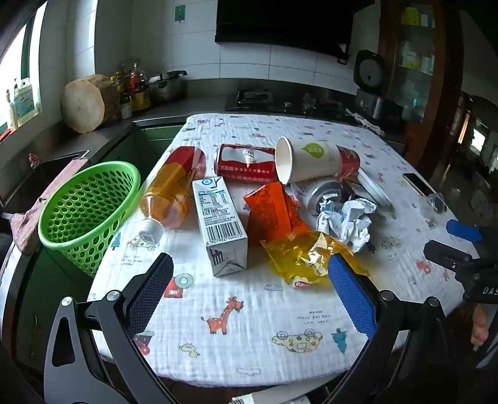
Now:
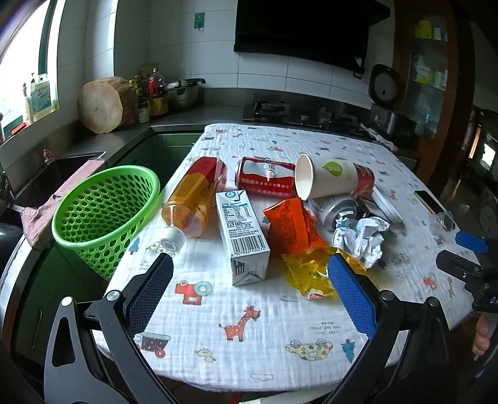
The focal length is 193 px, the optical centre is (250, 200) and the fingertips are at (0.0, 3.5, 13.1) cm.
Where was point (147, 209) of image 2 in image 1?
[127, 204]
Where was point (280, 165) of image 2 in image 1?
[260, 150]
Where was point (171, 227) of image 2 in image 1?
[149, 219]
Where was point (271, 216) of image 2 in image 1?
[251, 203]
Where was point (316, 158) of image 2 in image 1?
[296, 141]
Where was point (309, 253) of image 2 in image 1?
[291, 239]
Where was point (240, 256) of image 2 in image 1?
[216, 244]
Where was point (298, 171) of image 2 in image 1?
[277, 154]
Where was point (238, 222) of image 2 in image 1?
[214, 209]
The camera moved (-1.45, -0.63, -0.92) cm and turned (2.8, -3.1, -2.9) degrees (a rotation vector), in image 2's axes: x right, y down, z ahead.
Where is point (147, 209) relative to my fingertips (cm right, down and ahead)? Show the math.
Match in image 1: (127, 204)
Lens distortion: too large to triangulate
Depth ≈ 29.1 cm
Right of the camera ≈ -17.5 cm
Down from the camera ≈ 1.5 cm
From the fingertips = (right, down, depth) - fingertips = (-17.5, 1.5, 29.1) - (0.0, 3.5, 13.1) = (-17.5, -2.0, 16.0) cm
Between the fingers? no
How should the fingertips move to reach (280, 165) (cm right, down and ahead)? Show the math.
Match in image 1: (260, 150)
Lens distortion: small
Corrected for the turn = (260, 150) rotated by (-2.8, 3.1, 2.9) degrees = (273, 161)
Shift in x = 273 - 280 = -7 px, too small to triangulate
Depth ≈ 32.3 cm
Right of the camera = (x - centre x) * depth / focal length = (280 - 250) * 32.3 / 193 = 5.0 cm
Down from the camera = (y - centre y) * depth / focal length = (165 - 200) * 32.3 / 193 = -5.9 cm
From the fingertips = (right, down, depth) - fingertips = (5.0, -5.9, 32.3) - (0.0, 3.5, 13.1) = (5.0, -9.4, 19.2) cm
Between the fingers? no
